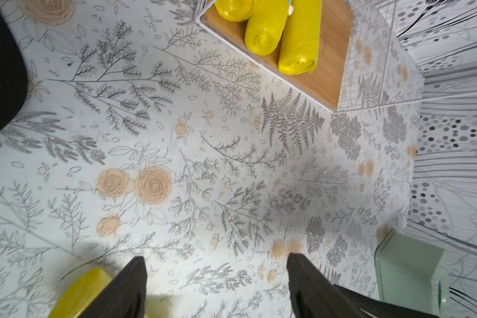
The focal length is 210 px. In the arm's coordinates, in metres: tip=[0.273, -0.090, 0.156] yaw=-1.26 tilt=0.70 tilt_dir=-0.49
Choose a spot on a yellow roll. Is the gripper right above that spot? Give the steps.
Yellow roll: at (76, 295)
Spot straight below the gripper: (144, 196)
Offset right in the image ≈ -0.059 m
Offset up in the image ≈ -0.060 m
Image right, in the arm's axes = (cos(yaw), sin(yaw)) = (cos(-1.26), sin(-1.26)) = (0.306, -0.952)
Image up, in the arm's axes = (-sin(yaw), cos(yaw)) = (0.952, 0.306)
Move = offset right · image right + offset up · image up = -0.059 · (0.306, -0.952) + (-0.060) · (0.952, 0.306) = (-0.075, 0.038) m
Goal = tip + move = (0.273, -0.090) + (-0.075, 0.038) = (0.198, -0.052) m
Distance to move = √((-0.075)² + 0.038²) = 0.084 m
Lined up (within 0.02 m)? 0.084 ≥ 0.02, so no
